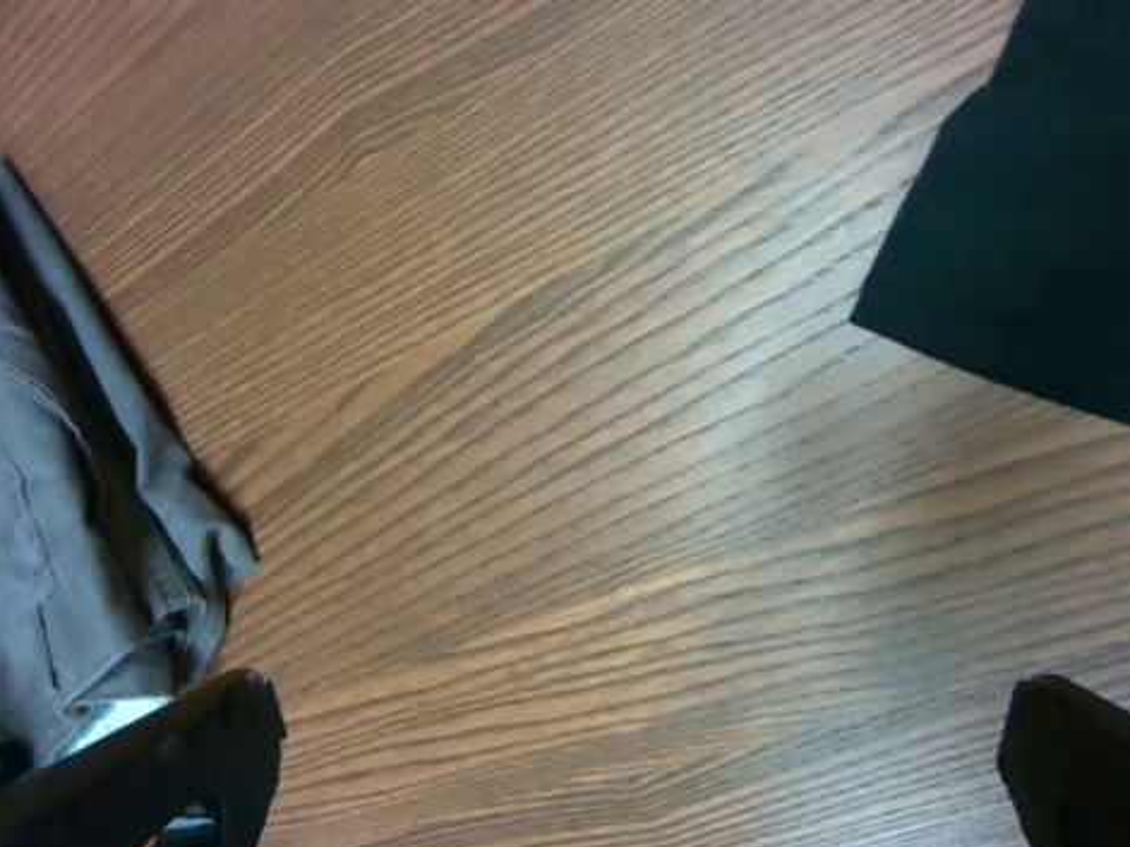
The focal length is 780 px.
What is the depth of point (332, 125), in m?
0.322
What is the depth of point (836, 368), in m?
0.271
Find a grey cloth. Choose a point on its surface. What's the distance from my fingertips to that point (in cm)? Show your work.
Where the fingertips would meet: pixel (638, 714), depth ≈ 9.5 cm
Grey cloth: pixel (63, 555), depth ≈ 37.5 cm
Forward = object depth - fingertip depth = 37.5 - 9.5 = 28.0 cm
Right of the fingertips ≈ -28.1 cm
Down from the fingertips ≈ 2.7 cm
Total distance = √(forward² + right² + down²) = √(28.0² + (-28.1)² + 2.7²) = 39.8 cm
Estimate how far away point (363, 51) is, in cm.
31.3
